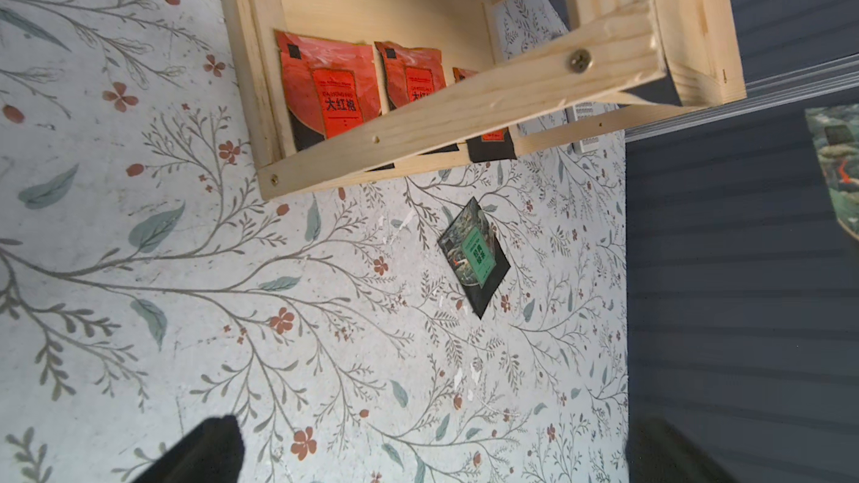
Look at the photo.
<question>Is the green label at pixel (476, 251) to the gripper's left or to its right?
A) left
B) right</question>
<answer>B</answer>
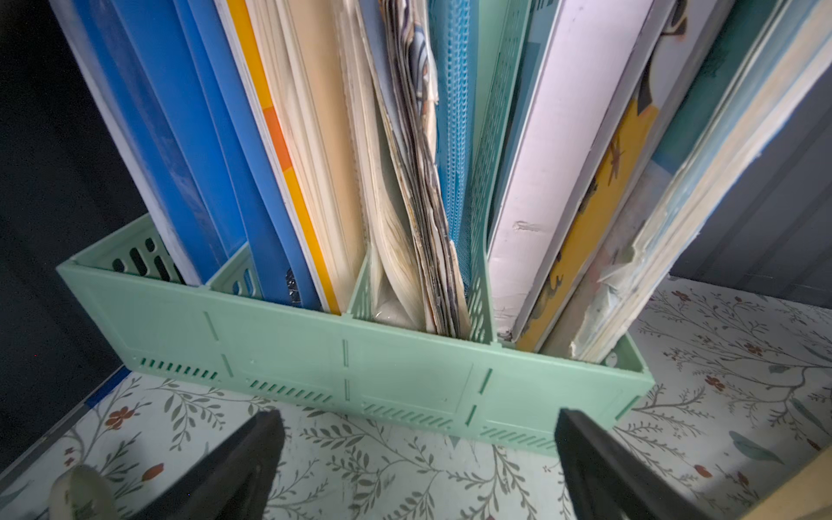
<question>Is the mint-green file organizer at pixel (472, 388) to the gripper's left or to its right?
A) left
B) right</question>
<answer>B</answer>
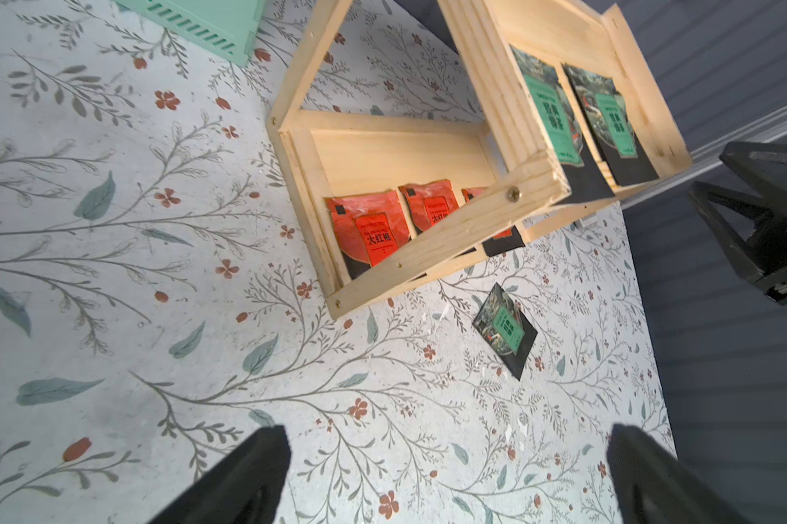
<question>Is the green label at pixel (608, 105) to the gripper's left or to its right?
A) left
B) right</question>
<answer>B</answer>
